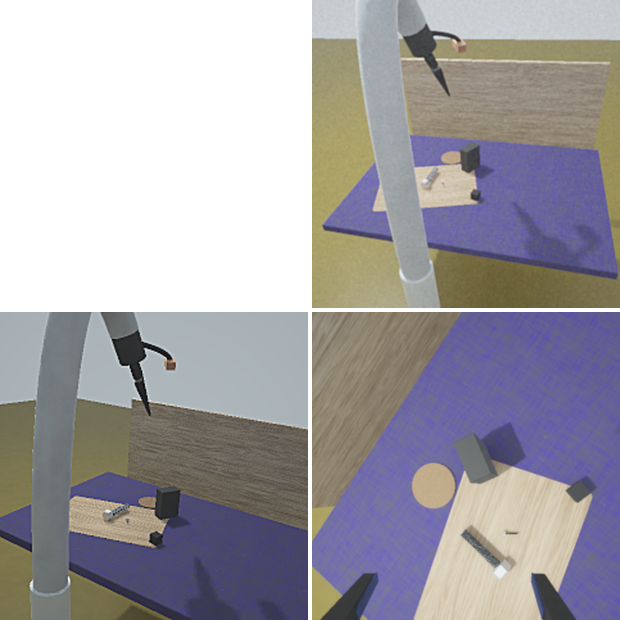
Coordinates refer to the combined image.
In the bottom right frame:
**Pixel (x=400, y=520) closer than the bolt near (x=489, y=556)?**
No

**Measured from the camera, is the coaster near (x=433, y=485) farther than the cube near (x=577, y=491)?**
Yes

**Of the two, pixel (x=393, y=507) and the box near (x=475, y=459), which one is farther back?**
Pixel (x=393, y=507)

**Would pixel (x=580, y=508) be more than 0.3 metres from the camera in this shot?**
Yes

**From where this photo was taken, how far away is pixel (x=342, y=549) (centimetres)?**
55.6 centimetres

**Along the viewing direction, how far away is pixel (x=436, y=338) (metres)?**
0.804 metres

